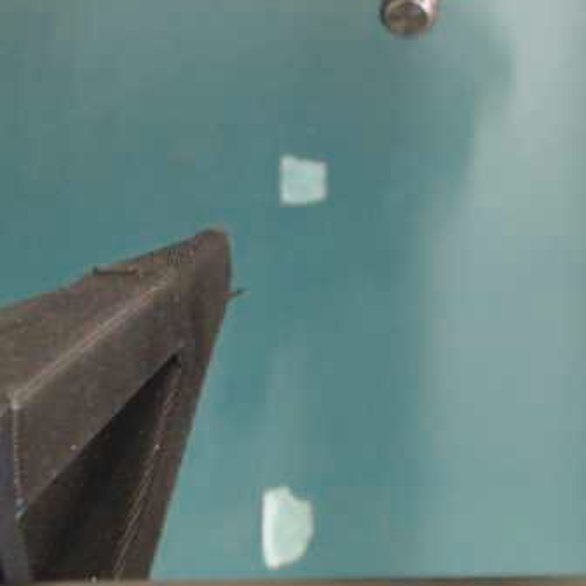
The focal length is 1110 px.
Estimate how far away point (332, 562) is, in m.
0.241
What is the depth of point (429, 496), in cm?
24.8
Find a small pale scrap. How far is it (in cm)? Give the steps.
Location: (286, 513)
Edge pixels: (287, 487), (287, 565)
Size in pixels = 565 - 487 = 78 px
Real size ≈ 1.7 cm
Depth = focal length * real size / size in pixels = 1110 * 1.7 / 78 = 24.2 cm
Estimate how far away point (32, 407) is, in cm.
8.6
